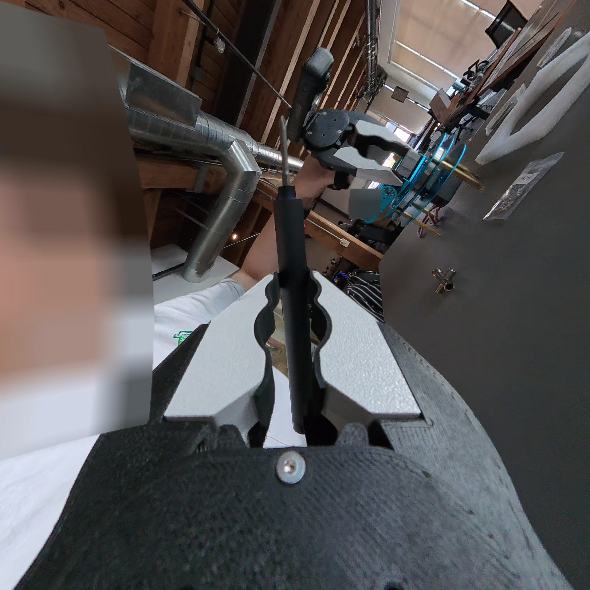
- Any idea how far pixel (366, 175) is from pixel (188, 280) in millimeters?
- 3566 mm.
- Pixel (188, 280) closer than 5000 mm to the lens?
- Yes.
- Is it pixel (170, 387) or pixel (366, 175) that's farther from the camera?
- Pixel (366, 175).
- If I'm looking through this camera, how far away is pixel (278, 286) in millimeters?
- 132 mm.
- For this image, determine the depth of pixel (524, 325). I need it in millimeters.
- 145 mm.
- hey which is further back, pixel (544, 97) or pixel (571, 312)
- Pixel (544, 97).
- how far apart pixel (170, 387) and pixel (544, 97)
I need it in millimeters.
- 478 mm.
